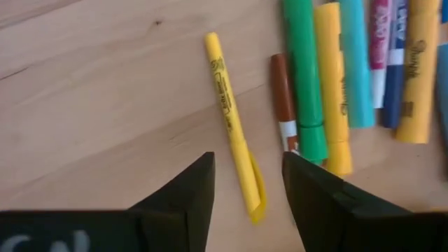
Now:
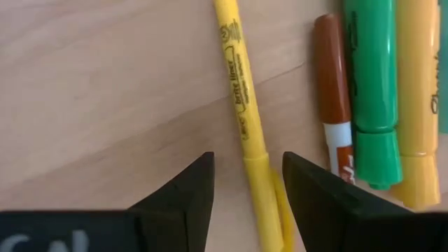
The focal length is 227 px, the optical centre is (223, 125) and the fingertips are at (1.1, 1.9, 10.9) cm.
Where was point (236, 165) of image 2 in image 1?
[225, 149]
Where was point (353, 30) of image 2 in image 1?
[292, 63]
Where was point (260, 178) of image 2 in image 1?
[242, 158]
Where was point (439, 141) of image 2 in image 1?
[349, 133]
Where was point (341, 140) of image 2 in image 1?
[290, 132]
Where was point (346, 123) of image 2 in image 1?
[292, 121]
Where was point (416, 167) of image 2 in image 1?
[337, 149]
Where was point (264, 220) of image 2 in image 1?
[246, 187]
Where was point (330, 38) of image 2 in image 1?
[279, 68]
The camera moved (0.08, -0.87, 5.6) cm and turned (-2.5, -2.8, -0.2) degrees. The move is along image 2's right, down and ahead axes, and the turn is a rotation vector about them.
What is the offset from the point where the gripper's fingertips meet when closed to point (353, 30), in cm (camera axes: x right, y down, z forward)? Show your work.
Match in image 1: (292, 63)
Lens distortion: small
With the camera's turn undone = (292, 63) rotated by (2.5, 2.8, 0.2) degrees = (306, 51)
Disparity in x = 306 − 353 = -47 px
Pixels from centre = 306 − 223 = 83 px
Depth = (focal length × move right − pixels from centre × move ahead) ÷ disparity = (227 × 0.08 − 83 × 5.6) ÷ (-47) = (18.16 − 464.8) ÷ (-47) = -446.64 ÷ (-47) = 9.5 cm
Right of the camera = (x − centre x) × depth ÷ focal length = (353 − 223) × 9.5 ÷ 227 = 5.4 cm
Down from the camera = (y − centre y) × depth ÷ focal length = (30 − 125) × 9.5 ÷ 227 = -4.0 cm
Offset = (right, down, depth) − fingertips = (5.4, -4.0, 9.5) − (1.1, 1.9, 10.9) = (4.3, -5.9, -1.4) cm
Would closing now pinch that exact spot? no
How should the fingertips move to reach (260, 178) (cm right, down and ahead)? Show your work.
Match in image 1: (242, 158)
Lens distortion: small
With the camera's turn undone = (242, 158) rotated by (2.5, 2.8, 0.2) degrees = (253, 148)
Disparity in y = 148 − 178 = -30 px
Pixels from centre = 148 − 125 = 23 px
Depth = (focal length × move down − pixels from centre × move ahead) ÷ disparity = (227 × (-0.87) − 23 × 5.6) ÷ (-30) = (-197.49 − 128.8) ÷ (-30) = -326.29 ÷ (-30) = 10.9 cm
Right of the camera = (x − centre x) × depth ÷ focal length = (260 − 223) × 10.9 ÷ 227 = 1.8 cm
Down from the camera = (y − centre y) × depth ÷ focal length = (178 − 125) × 10.9 ÷ 227 = 2.5 cm
Offset = (right, down, depth) − fingertips = (1.8, 2.5, 10.9) − (1.1, 1.9, 10.9) = (0.7, 0.6, 0.0) cm
Would closing now pinch that exact spot? yes
